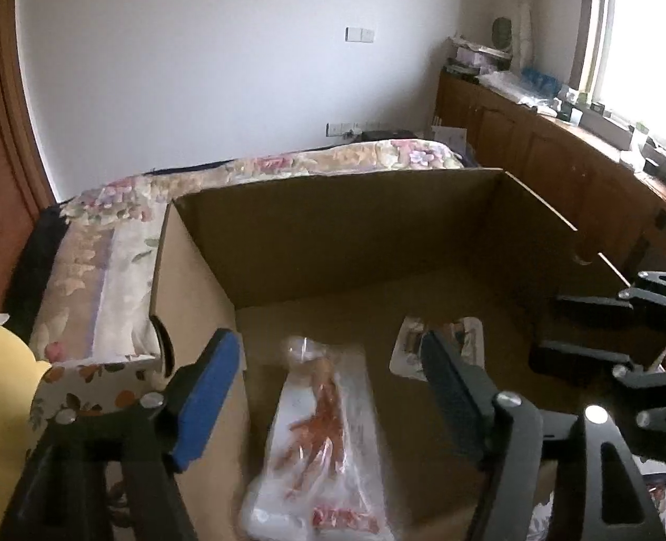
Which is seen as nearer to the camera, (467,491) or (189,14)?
(467,491)

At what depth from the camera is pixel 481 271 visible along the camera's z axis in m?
0.336

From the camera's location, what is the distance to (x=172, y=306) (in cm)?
15.7

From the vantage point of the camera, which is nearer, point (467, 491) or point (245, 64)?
point (467, 491)

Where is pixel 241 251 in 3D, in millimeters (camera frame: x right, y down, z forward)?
(-74, -15, 254)

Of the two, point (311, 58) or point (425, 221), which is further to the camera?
point (311, 58)

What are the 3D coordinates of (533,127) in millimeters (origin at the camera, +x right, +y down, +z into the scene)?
(985, -683, 1244)

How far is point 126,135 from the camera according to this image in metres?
1.424

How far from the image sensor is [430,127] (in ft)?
6.111

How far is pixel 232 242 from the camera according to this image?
24.6 cm

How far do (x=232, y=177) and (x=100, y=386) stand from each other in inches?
34.28

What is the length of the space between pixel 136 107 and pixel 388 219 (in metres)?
1.748

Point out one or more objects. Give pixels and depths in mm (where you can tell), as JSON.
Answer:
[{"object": "open cardboard box", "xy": [335, 228], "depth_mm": 267}, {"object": "window", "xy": [655, 33]}, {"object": "floral bedspread", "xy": [250, 174]}, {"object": "small silver snack pouch", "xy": [408, 351], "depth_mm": 267}]

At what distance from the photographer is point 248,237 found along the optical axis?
247mm

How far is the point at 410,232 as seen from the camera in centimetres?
29.5

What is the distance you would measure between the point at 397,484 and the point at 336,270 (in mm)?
193

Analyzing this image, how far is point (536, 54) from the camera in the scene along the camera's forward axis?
4.392 feet

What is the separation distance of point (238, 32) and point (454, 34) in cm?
136.1
